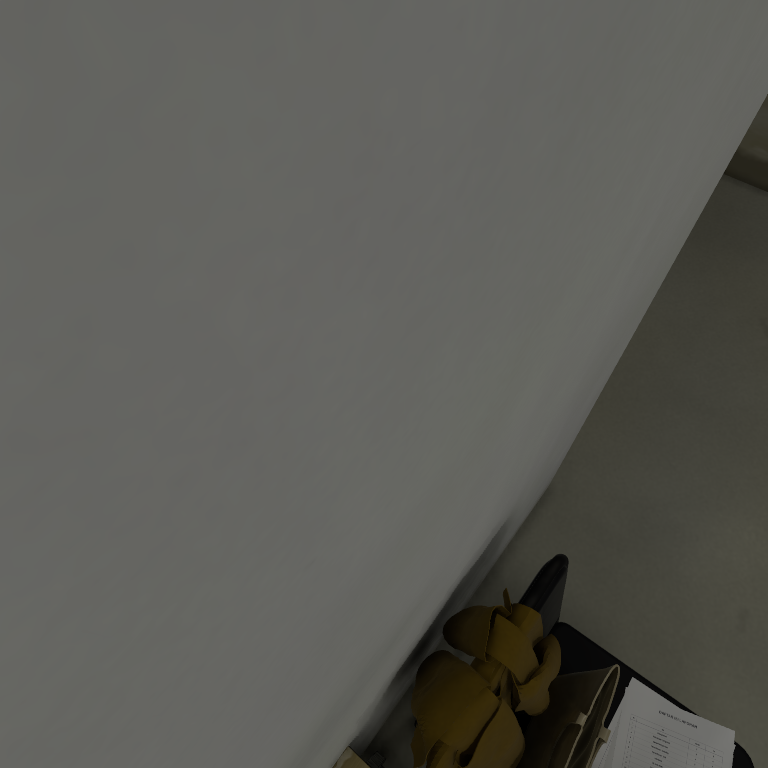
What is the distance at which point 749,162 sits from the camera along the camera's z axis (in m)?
2.406

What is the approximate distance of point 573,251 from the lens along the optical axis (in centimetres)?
30.8

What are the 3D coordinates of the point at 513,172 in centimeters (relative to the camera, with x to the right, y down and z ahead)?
(4.0, -6.5, 18.0)

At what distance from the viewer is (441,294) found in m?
0.187

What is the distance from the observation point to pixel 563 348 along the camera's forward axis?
47.2 centimetres

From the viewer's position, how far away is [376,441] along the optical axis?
0.215 meters

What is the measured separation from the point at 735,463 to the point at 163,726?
6.813 ft

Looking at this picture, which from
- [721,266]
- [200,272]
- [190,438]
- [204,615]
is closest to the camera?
[200,272]

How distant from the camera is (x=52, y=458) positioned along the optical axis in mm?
91

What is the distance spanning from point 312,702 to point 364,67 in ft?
1.411

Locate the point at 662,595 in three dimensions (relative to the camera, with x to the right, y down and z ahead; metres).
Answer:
(0.808, 0.613, 1.705)

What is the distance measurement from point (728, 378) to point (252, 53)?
2.299 metres

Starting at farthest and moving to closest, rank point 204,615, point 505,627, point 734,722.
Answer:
point 734,722
point 505,627
point 204,615

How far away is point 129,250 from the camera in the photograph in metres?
0.081

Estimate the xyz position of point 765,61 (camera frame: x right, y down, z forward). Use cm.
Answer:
(33.5, -28.3, 51.6)

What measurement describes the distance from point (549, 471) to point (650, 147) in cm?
115.7

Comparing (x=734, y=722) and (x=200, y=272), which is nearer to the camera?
(x=200, y=272)

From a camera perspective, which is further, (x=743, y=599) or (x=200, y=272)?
(x=743, y=599)

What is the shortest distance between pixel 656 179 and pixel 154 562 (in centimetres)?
39.3

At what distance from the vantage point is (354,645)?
1.426ft

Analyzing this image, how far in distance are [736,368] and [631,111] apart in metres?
2.124

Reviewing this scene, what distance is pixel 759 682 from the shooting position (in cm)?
158.4

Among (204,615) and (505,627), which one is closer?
(204,615)
